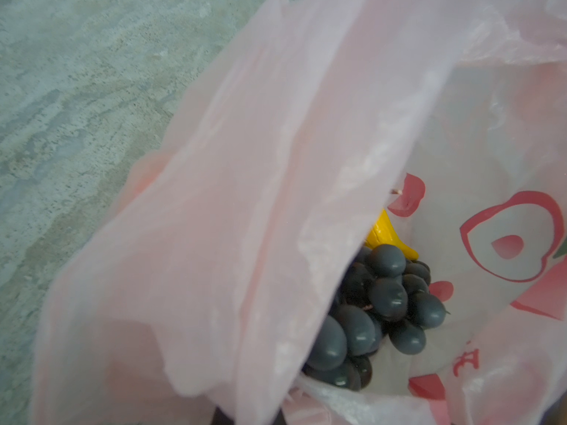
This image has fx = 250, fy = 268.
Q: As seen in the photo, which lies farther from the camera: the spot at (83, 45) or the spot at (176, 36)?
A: spot at (176, 36)
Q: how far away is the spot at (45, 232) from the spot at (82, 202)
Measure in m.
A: 0.022
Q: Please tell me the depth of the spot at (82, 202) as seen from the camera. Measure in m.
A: 0.122
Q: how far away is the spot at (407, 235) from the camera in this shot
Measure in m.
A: 0.252
